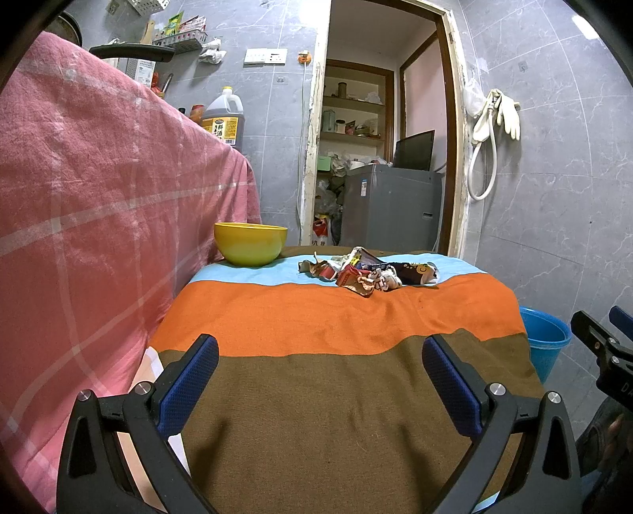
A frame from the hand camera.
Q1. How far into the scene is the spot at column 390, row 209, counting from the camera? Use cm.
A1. About 132.0 cm.

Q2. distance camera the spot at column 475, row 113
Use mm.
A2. About 761 mm.

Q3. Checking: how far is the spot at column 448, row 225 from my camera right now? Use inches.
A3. About 41.9 in.

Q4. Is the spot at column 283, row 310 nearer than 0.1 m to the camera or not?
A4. No.

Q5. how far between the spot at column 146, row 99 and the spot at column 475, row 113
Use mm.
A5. About 1199 mm.

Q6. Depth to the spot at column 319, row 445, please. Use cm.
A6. About 10.9 cm.

